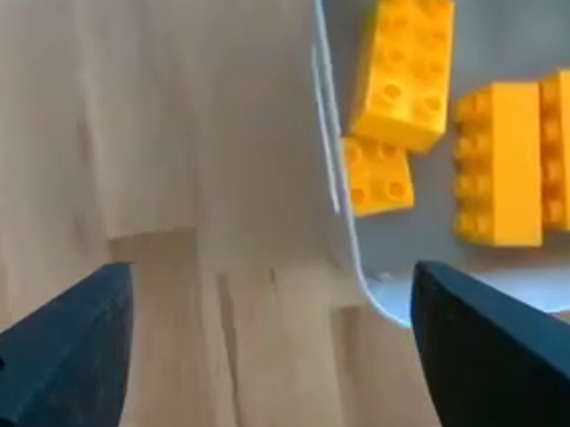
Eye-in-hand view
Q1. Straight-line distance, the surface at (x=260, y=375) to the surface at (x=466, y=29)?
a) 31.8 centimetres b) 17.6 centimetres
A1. b)

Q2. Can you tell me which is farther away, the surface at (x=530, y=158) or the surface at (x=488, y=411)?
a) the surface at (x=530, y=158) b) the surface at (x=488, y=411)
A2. a)

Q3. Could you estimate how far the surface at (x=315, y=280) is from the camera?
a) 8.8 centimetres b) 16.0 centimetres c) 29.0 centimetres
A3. c)

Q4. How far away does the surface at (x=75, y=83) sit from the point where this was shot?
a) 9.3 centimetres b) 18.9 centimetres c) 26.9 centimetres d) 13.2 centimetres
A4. c)

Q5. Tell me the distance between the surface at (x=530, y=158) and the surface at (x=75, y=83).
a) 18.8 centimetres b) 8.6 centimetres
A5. a)

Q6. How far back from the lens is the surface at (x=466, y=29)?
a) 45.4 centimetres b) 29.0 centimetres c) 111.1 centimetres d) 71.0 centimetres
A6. b)

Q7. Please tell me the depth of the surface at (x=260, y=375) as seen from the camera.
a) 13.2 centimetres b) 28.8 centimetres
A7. b)

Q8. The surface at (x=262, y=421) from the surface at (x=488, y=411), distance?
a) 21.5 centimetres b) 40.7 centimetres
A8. a)

